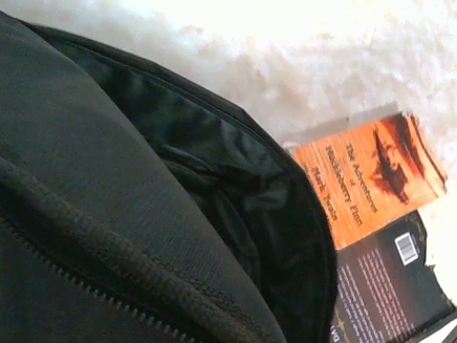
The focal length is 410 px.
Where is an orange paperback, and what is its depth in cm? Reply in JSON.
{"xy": [374, 171], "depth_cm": 43.0}
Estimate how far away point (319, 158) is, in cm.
40.0
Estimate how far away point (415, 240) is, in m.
0.47
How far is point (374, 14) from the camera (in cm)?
47.6
